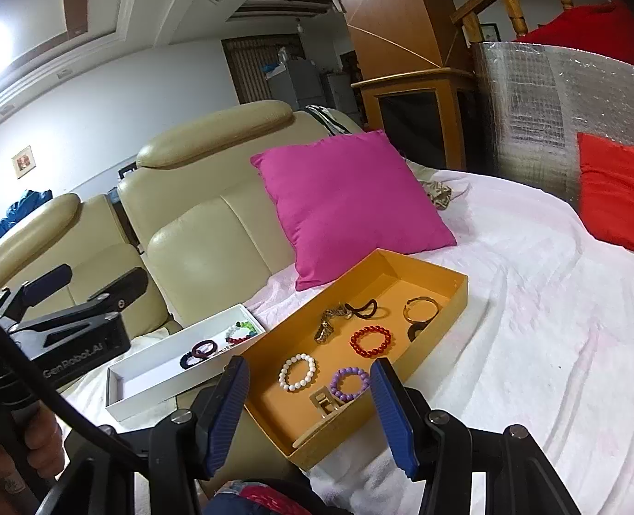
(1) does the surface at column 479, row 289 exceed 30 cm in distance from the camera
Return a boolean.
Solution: true
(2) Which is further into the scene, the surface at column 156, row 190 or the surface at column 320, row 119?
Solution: the surface at column 320, row 119
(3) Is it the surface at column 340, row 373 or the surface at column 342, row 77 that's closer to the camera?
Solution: the surface at column 340, row 373
